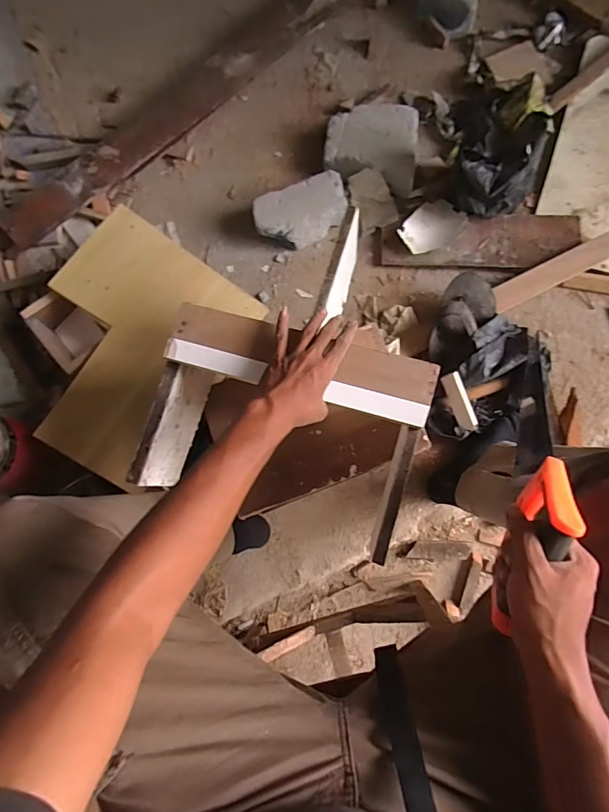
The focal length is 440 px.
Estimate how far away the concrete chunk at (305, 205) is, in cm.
98.8
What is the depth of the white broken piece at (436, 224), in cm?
96.0
